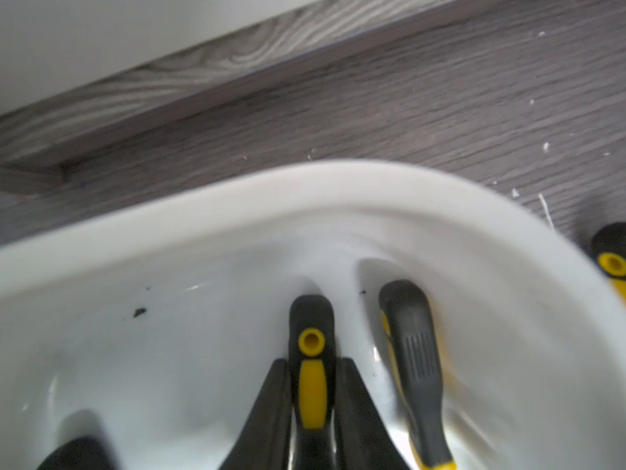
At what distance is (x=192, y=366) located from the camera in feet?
0.296

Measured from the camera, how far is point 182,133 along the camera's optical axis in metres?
0.087

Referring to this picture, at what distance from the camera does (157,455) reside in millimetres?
92

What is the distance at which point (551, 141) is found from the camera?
9.6cm

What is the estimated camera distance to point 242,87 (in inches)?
3.18

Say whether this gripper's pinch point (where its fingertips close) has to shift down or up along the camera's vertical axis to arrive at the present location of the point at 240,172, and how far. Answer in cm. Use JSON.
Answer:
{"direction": "up", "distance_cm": 6.8}

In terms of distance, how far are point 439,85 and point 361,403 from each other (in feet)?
0.324

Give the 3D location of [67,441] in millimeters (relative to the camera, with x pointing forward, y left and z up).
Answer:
(90, 84, -66)

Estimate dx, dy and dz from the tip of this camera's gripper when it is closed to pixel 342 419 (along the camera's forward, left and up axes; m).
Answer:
(-0.027, -0.009, 0.002)

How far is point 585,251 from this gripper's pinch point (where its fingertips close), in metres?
0.110

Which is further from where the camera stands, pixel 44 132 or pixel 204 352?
pixel 204 352

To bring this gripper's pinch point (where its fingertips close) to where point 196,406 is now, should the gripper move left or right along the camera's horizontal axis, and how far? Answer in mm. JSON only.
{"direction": "left", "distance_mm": 38}

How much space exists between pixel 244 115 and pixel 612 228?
133 mm

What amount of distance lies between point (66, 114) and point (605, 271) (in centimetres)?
17.2

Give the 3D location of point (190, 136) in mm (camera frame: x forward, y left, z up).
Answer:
(87, 41, 31)

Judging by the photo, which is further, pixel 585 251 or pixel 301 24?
pixel 585 251

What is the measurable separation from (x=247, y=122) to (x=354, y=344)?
0.081 metres

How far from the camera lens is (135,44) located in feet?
0.197

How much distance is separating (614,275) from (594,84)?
0.065 metres

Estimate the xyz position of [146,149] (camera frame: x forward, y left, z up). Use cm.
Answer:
(8.7, 5.6, 2.7)

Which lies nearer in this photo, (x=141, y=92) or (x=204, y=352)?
(x=141, y=92)

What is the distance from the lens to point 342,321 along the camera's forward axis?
0.093 m

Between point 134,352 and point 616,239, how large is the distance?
16.7 centimetres

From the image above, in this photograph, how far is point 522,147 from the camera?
0.095m

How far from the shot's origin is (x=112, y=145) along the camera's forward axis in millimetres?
86
